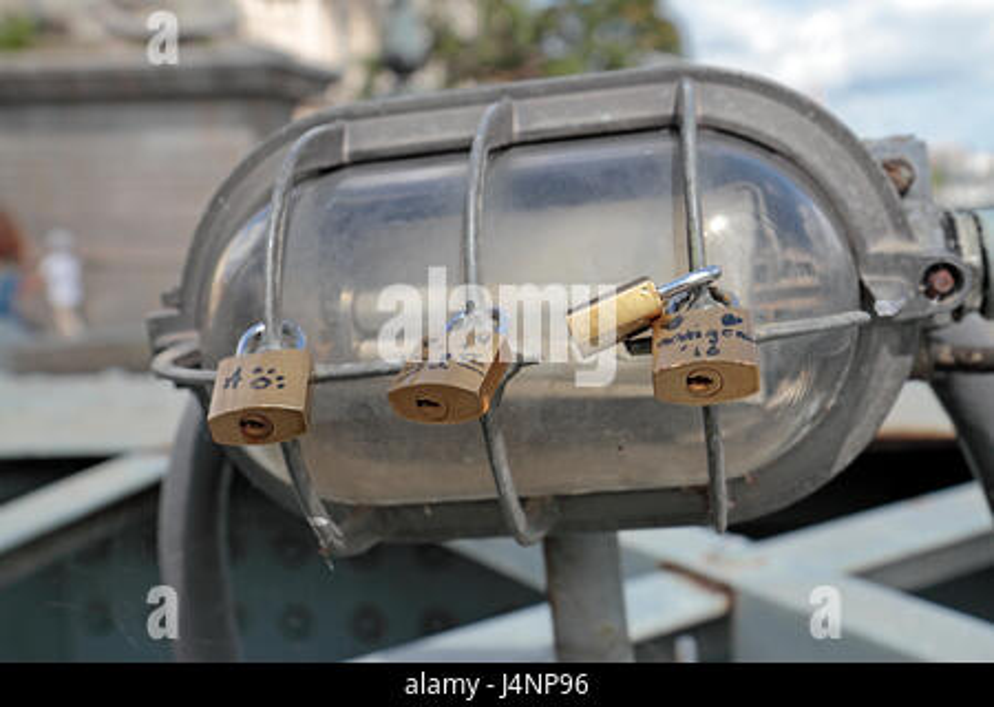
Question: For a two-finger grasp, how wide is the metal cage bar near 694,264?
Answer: 0.2 in

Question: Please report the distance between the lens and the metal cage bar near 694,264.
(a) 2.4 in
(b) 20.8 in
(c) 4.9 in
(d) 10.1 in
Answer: b

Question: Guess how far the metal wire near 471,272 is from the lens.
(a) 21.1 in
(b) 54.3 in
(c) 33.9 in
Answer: a

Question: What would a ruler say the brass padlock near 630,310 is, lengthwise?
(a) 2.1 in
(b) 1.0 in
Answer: a

